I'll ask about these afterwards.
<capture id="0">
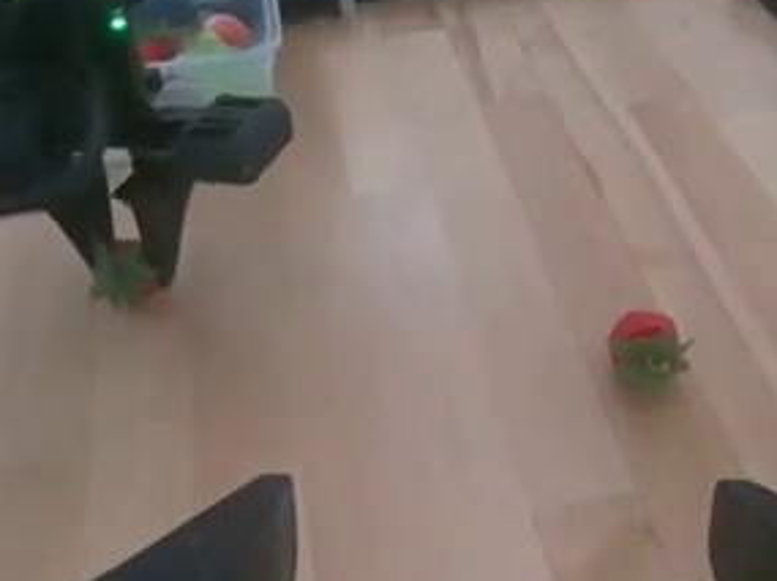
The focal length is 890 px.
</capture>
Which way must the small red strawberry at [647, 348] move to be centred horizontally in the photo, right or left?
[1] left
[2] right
[1]
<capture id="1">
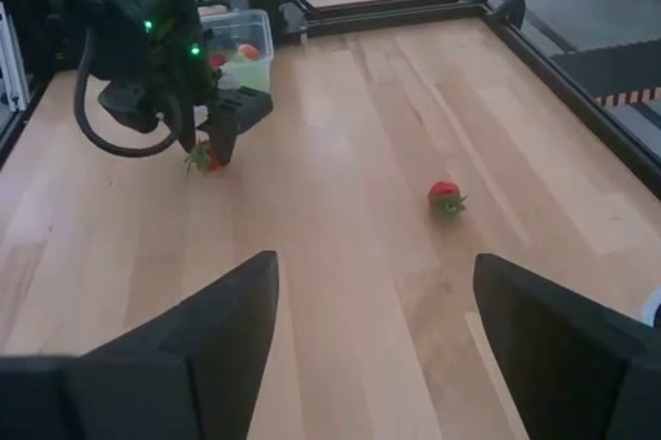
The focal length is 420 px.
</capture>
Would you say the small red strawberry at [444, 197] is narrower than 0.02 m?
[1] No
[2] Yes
[1]
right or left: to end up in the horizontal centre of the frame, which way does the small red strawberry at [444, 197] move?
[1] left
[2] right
[1]
